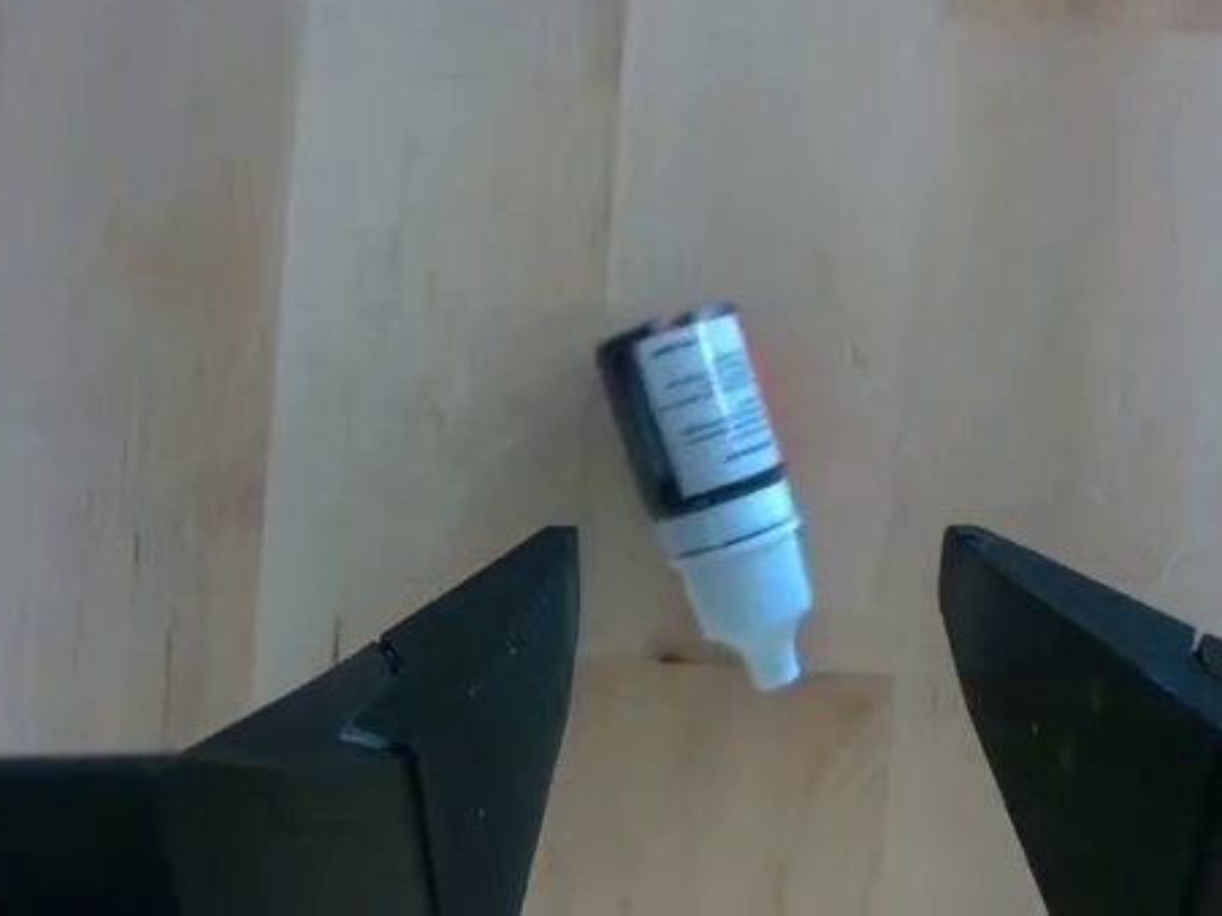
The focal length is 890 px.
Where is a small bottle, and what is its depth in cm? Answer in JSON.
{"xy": [676, 364], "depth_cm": 10.6}
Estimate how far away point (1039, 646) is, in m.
0.082
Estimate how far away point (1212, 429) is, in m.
0.122
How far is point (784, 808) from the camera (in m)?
0.122
